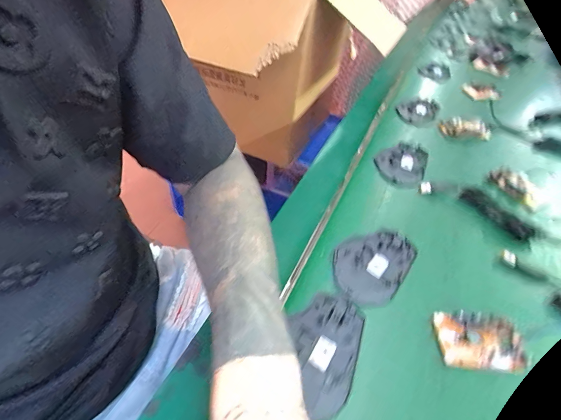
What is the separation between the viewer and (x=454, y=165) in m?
0.620

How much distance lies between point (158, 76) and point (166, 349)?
341mm

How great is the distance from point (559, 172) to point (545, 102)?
44.0 cm

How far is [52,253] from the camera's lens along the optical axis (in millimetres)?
217

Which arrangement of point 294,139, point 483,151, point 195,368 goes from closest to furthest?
point 195,368 → point 483,151 → point 294,139

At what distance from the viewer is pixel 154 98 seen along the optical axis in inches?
8.77

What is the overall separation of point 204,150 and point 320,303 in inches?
7.13

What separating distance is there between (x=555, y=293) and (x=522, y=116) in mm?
831

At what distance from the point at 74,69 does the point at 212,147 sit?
0.392ft

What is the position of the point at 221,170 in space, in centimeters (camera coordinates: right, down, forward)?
(-5.4, -3.7, 27.8)

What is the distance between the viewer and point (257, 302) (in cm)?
21.2

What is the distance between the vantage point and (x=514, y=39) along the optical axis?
1302 millimetres

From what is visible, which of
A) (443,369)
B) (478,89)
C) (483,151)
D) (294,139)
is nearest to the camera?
(443,369)

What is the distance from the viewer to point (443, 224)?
0.431 m

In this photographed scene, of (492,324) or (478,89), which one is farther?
(478,89)

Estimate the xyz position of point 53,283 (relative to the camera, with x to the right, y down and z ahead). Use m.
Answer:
(-0.172, 0.056, 0.229)

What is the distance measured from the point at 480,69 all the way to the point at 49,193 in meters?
1.087

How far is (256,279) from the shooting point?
224 millimetres

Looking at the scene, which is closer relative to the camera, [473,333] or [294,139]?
[473,333]

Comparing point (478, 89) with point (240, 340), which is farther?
point (478, 89)

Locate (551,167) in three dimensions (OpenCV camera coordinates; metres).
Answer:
(0.500, -0.078, 0.567)

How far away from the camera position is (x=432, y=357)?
0.910 ft

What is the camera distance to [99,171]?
0.223m
